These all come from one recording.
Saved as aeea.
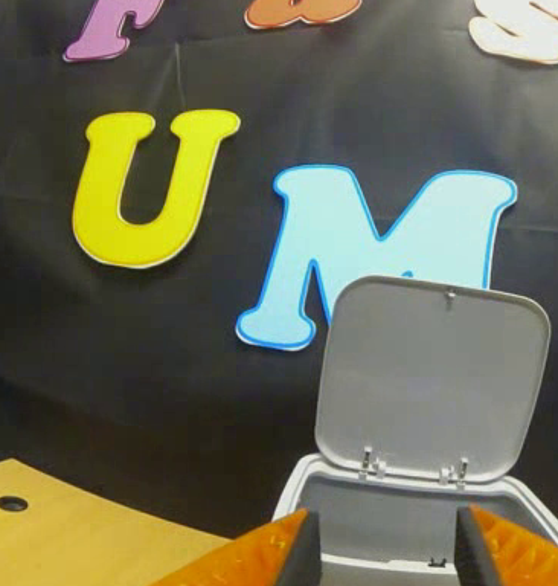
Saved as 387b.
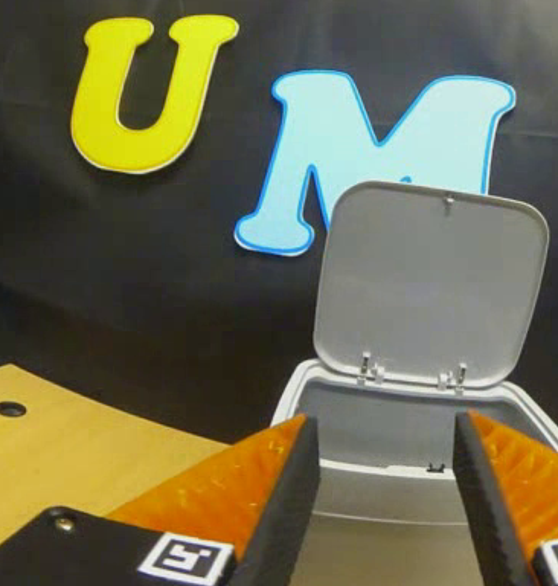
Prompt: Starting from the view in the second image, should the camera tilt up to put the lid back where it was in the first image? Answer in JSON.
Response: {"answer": "yes"}

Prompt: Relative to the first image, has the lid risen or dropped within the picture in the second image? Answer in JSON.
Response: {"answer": "risen"}

